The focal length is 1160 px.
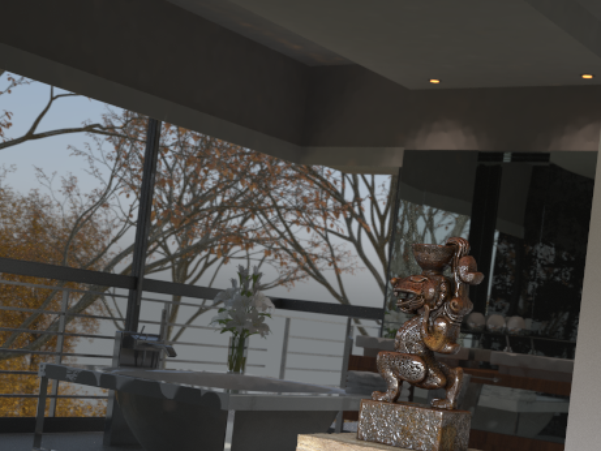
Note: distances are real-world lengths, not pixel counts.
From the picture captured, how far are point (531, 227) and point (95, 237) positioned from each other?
185 cm

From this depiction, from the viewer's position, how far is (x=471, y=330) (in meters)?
3.79

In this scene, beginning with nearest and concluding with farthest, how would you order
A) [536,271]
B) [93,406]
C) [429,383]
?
1. [429,383]
2. [536,271]
3. [93,406]

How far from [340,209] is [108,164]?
113cm

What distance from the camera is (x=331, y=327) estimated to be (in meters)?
4.06

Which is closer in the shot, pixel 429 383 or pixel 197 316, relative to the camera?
pixel 429 383

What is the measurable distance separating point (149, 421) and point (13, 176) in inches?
52.0

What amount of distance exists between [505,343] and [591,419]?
1.17 ft

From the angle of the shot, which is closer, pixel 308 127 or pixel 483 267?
pixel 483 267

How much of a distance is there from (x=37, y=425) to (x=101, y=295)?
2.09 ft

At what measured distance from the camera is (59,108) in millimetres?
4919

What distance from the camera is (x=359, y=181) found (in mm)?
4086

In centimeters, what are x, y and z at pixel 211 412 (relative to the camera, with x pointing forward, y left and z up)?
(429, 33, -70)

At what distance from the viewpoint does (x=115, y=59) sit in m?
4.78

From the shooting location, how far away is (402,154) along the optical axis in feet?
13.2

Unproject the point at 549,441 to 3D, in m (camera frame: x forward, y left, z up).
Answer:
(3.60, -0.76, -0.67)

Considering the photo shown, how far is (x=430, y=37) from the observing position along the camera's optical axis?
158 inches

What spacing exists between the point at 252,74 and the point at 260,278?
772 millimetres

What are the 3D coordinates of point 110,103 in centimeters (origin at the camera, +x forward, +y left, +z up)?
(476, 79, 50)

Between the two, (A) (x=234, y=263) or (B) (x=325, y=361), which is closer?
(B) (x=325, y=361)

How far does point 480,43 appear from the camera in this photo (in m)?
3.91

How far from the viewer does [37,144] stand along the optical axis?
4968mm

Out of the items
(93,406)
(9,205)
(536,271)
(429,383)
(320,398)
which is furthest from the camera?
(9,205)
